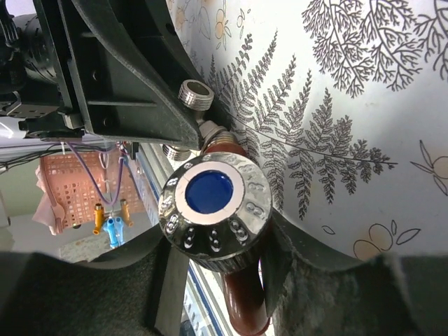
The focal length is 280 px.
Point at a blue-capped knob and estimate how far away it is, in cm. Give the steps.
Location: (213, 209)
Edges: (161, 193), (266, 224)
Apparent span = √((266 - 161)² + (224 - 193)²) = 109 px
True span ≈ 3.5 cm
Depth = focal length · true span / apparent span = 280 · 3.5 / 109 = 9.0 cm
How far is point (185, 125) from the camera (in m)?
0.156
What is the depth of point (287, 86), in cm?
13.0
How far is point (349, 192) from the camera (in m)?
0.108
